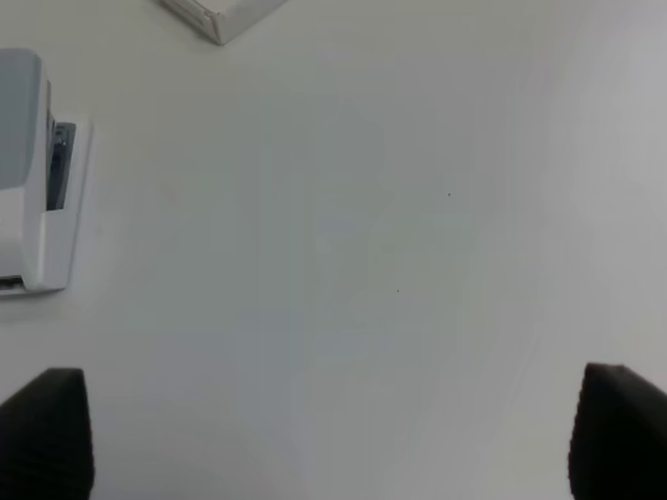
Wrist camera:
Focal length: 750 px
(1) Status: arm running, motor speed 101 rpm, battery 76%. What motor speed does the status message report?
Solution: The reported motor speed is 101 rpm.
(2) Which is farther out, the spot at pixel (634, 49) or the point at (18, 191)?
Solution: the spot at pixel (634, 49)
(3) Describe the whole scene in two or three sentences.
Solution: A smooth, pale surface fills most of the view and is largely bare. A white and grey plastic object is cut off by the left edge, and the corner of a light-coloured, box-like item shows at the top. Two dark gripper tips reach in from the bottom corners.
(4) how far apart the point at (18, 191) and the spot at pixel (634, 49)
A rough figure will do.
Solution: 380 mm
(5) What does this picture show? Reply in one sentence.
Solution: It shows a mostly empty pale surface with a white and grey plastic object at the left edge, part of a light-coloured item at the top, and dark gripper tips in the bottom corners.
(6) For my depth test, please say which of the spot at pixel (150, 243) and the spot at pixel (128, 479) is the farther object.
Solution: the spot at pixel (150, 243)
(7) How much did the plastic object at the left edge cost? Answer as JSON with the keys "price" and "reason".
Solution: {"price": null, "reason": "The price can't be told from the photo."}
(8) Along the viewing direction, how far away is the spot at pixel (215, 366)? A rough figure will do.
Solution: 398 mm
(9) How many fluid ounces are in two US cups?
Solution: 16 fluid ounces
